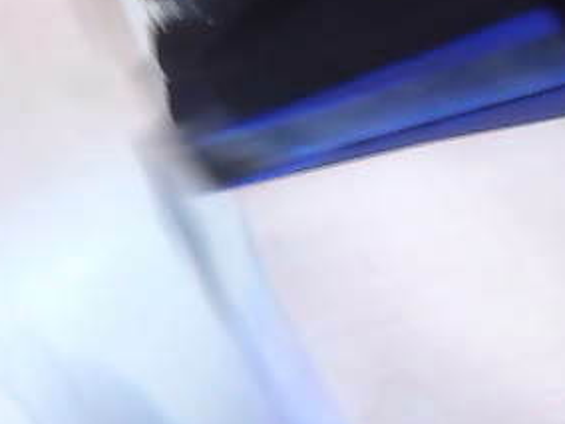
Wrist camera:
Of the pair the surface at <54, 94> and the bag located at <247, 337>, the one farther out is the surface at <54, 94>.
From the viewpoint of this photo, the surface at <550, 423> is 0.322 meters away.
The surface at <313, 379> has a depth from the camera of 0.333 meters.
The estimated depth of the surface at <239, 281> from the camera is 0.362 meters.
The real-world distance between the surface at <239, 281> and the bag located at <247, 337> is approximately 0.027 meters.
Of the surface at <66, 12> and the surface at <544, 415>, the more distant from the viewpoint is the surface at <66, 12>.
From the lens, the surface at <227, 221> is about 0.382 meters away.
